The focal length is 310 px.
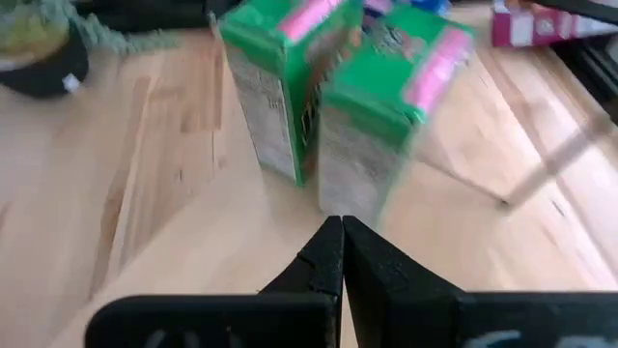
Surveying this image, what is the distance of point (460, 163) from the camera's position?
303mm

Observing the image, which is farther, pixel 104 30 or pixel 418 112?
pixel 104 30

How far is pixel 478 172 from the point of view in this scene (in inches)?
11.70

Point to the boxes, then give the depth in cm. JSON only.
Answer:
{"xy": [332, 106], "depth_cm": 13.1}

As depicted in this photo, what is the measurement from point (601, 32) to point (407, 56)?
0.399m

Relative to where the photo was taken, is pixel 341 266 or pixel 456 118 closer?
pixel 341 266

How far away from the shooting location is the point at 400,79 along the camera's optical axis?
0.124 meters

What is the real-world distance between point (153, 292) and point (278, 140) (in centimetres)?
12.7

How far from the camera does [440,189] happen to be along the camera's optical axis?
0.776 feet

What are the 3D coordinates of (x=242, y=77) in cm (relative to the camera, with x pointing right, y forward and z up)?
(-3.9, 16.8, 5.2)

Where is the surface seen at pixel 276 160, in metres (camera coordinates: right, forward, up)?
(-0.027, 0.225, 0.010)

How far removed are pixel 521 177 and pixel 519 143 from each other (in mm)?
41

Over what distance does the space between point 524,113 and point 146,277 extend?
383 mm

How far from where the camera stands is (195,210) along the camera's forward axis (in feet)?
0.761

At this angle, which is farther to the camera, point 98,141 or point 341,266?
point 98,141

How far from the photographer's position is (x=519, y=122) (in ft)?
1.075

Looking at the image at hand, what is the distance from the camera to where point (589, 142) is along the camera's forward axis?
0.311m

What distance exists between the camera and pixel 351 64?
0.427 ft
